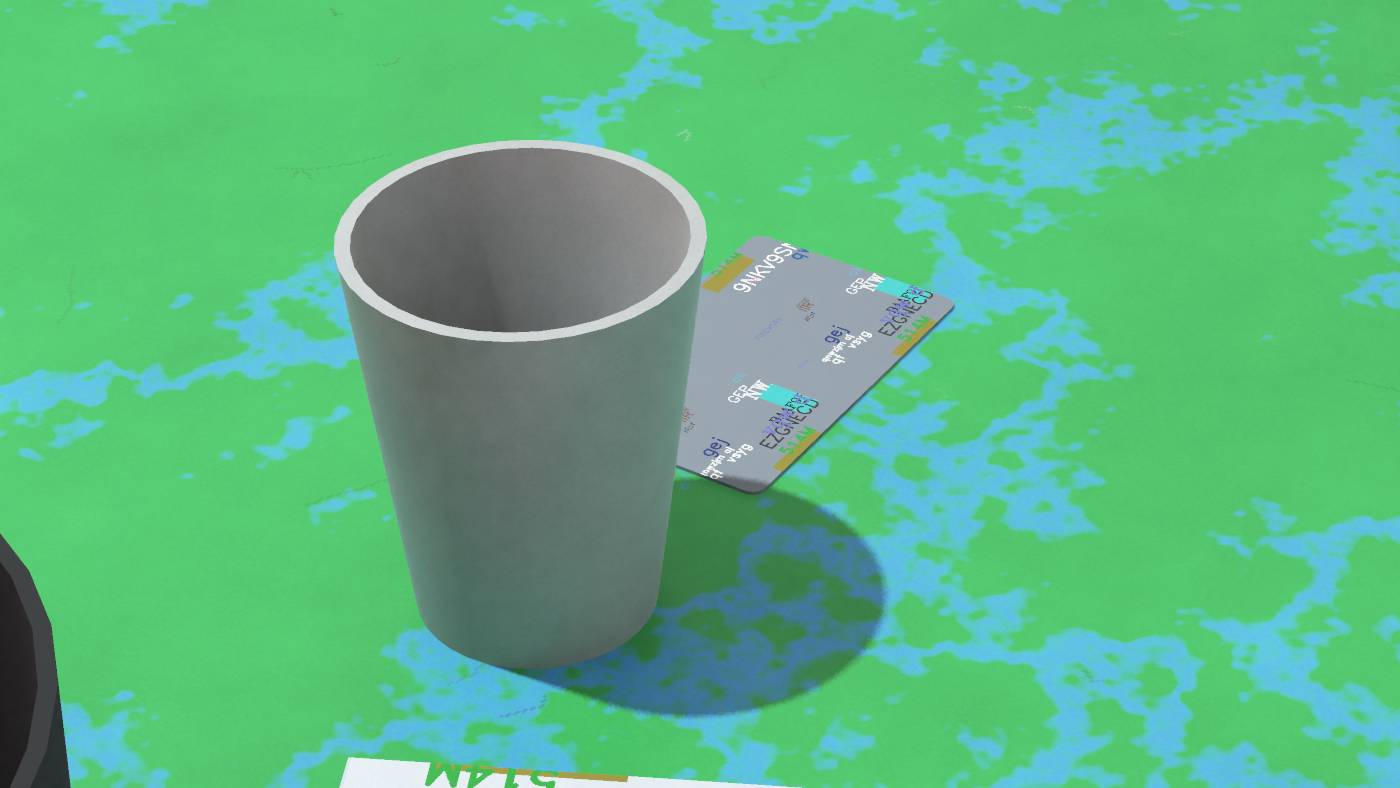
From the camera's viewpoint, the closer of the surface at [1179, 148] and the cup @ [527, 418] is the cup @ [527, 418].
In camera coordinates, the surface at [443, 717] has a depth of 26.1 in.
The distance between the camera and the card @ [788, 356] comes out to 29.9 in.
The estimated depth of the surface at [705, 717] from the camera is 26.0 in.
The range from the camera to the surface at [438, 451] is 25.2 in.
From the lens, the surface at [824, 225] is about 31.7 in away.
The z-distance from the camera to the surface at [995, 62] is 34.1 in.
The depth of the surface at [737, 32] is 34.6 in.
